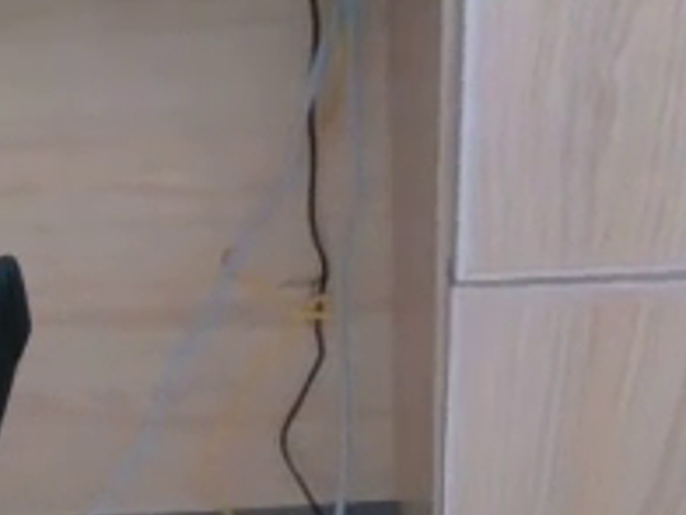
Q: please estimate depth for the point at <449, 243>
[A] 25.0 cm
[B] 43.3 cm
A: B
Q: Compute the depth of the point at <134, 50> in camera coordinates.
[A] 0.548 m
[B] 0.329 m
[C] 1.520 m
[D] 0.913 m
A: D
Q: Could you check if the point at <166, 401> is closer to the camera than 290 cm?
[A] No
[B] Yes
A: B
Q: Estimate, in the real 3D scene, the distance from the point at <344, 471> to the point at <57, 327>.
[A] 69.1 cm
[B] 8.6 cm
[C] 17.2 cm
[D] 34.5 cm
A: D
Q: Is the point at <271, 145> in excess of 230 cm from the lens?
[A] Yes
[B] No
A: B
